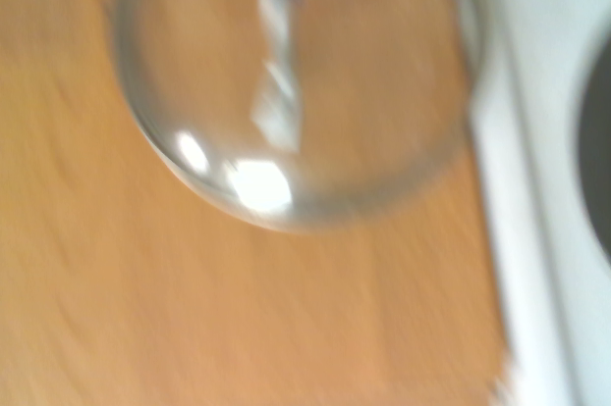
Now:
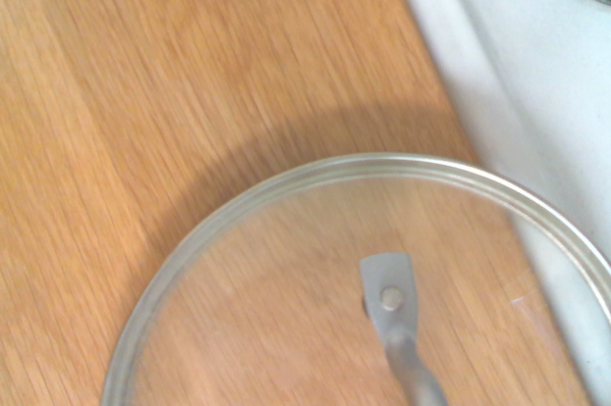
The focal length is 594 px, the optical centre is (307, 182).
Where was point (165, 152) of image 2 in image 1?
out of view
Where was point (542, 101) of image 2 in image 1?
out of view
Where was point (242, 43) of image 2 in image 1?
out of view
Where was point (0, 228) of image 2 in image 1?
out of view
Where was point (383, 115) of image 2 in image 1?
out of view
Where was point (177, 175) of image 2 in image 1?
out of view
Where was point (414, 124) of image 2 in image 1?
out of view
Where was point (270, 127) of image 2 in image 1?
out of view
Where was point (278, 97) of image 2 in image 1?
out of view
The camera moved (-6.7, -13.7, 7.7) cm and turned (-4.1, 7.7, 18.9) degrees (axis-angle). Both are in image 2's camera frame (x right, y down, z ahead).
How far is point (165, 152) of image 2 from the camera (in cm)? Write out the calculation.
Same point in image 1: out of view, so can't triangulate
Depth ≈ 18.8 cm
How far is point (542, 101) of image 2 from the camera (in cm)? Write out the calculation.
Same point in image 1: out of view, so can't triangulate
Depth ≈ 20.1 cm
